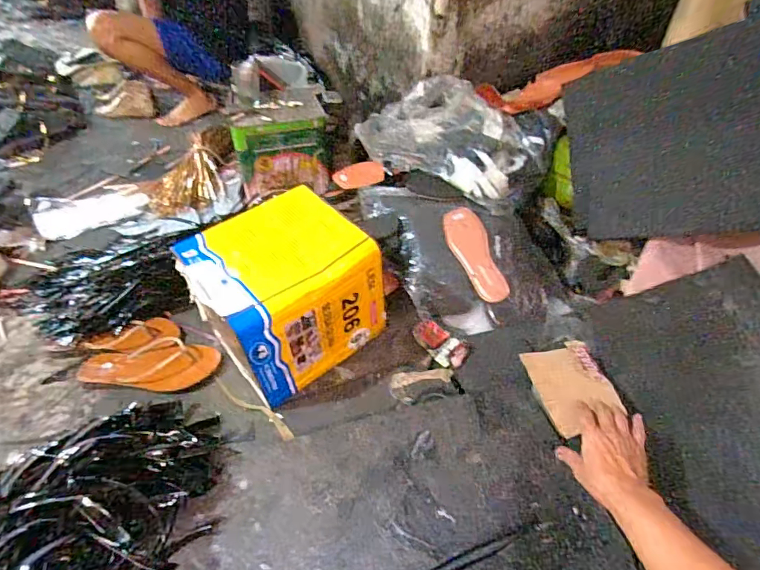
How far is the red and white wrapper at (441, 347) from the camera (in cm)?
85.0
